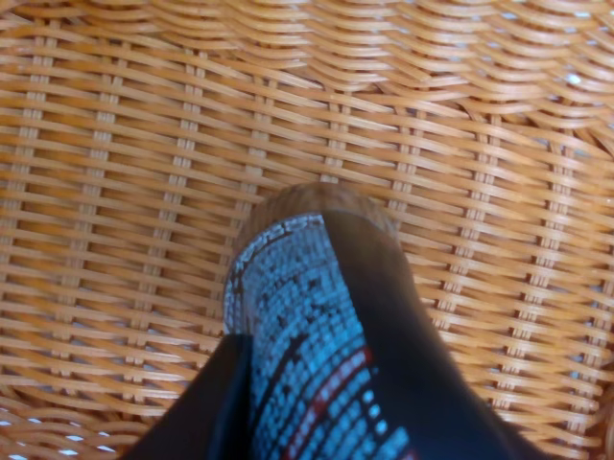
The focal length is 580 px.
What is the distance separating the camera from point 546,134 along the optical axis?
0.568ft

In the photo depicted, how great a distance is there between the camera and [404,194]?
0.17 m

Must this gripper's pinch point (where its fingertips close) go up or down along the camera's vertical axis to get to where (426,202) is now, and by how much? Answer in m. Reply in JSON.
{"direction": "up", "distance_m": 0.040}

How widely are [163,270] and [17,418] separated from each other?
0.10m

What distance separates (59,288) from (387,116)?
112 millimetres

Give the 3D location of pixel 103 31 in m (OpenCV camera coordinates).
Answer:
(-0.060, -0.060, 0.174)

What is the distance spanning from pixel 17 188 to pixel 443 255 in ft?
0.43

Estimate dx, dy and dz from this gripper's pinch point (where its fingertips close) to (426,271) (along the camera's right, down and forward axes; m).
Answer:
(0.032, -0.019, 0.056)

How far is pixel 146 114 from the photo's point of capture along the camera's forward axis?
0.17 m

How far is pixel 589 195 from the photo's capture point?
0.574 feet

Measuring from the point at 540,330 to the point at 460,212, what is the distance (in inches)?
1.71

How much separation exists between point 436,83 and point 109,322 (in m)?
0.12

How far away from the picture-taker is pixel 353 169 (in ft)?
0.57

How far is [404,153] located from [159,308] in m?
0.09

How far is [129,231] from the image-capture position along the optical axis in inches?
6.91

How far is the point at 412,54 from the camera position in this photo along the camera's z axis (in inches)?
6.44

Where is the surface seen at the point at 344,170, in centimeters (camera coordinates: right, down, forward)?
(1.2, -1.9, 17.3)

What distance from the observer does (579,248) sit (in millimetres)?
176

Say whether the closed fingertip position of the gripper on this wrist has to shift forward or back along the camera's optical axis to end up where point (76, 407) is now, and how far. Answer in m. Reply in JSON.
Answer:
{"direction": "back", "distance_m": 0.021}

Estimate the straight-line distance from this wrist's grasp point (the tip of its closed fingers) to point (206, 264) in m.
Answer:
0.07

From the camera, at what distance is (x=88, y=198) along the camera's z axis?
0.17 m

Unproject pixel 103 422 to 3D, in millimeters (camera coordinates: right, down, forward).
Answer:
(-39, 36, 111)
